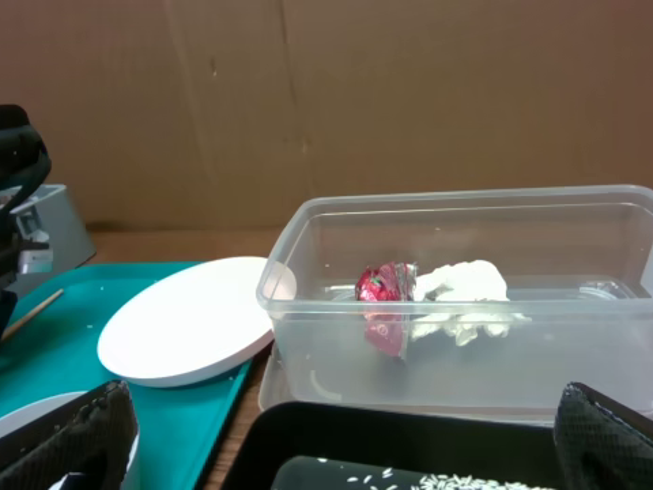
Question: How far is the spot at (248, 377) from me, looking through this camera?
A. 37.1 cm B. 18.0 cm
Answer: A

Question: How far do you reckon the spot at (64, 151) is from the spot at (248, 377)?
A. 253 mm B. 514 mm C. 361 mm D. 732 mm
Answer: B

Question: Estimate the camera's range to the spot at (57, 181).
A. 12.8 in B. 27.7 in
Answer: B

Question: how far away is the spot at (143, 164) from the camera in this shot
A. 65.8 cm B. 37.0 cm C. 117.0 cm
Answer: A

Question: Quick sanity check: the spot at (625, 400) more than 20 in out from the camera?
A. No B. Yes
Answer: A

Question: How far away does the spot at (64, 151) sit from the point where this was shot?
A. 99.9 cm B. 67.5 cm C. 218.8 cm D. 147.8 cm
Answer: B

